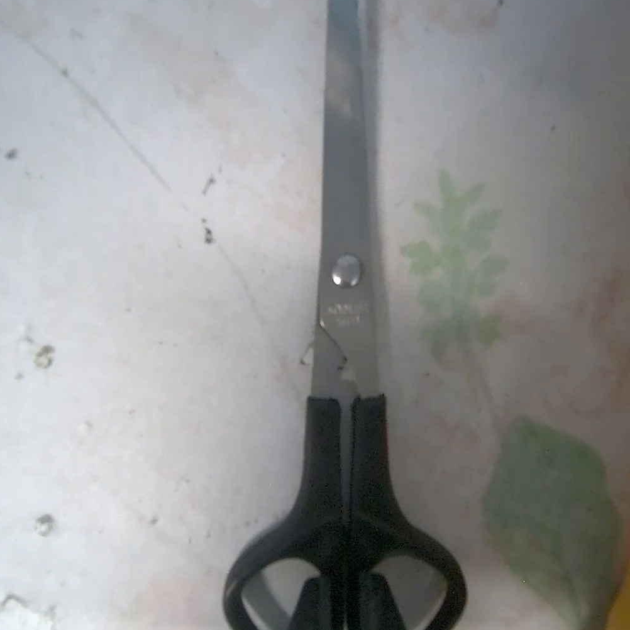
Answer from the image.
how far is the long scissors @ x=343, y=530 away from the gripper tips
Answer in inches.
About 0.6 inches.
